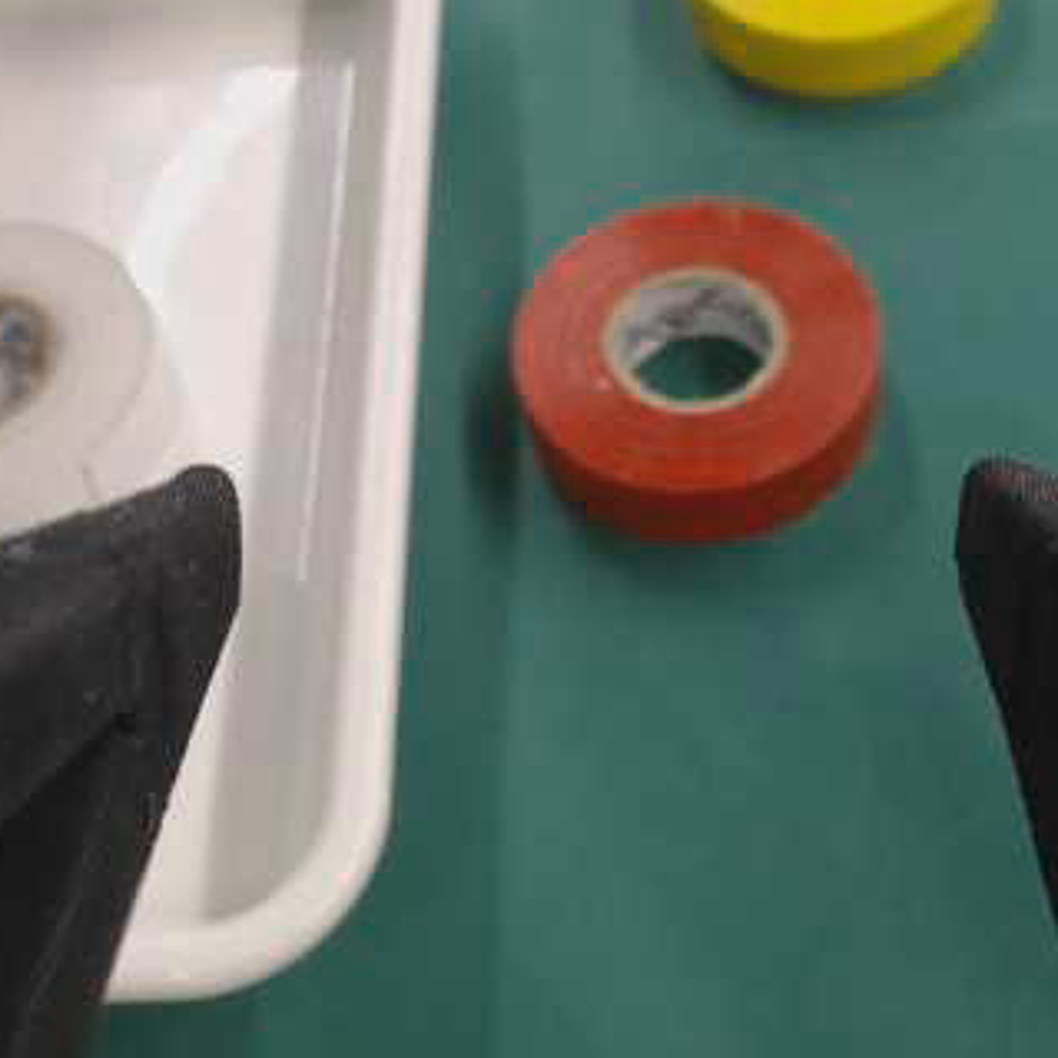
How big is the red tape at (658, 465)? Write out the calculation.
Physical span ≈ 7.3 cm
Edges: (515, 371), (880, 371)
Span in the image = 880 − 515 = 365 px
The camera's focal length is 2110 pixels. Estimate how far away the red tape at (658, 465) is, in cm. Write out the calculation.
Depth = focal length × physical span ÷ span in the image = 2110 × 7.3 ÷ 365 = 42.2 cm
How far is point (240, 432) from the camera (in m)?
0.448
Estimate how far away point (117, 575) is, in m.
0.138
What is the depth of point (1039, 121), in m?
0.476
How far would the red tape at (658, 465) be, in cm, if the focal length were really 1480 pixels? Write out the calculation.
Depth = focal length × physical span ÷ span in the image = 1480 × 7.3 ÷ 365 = 29.6 cm
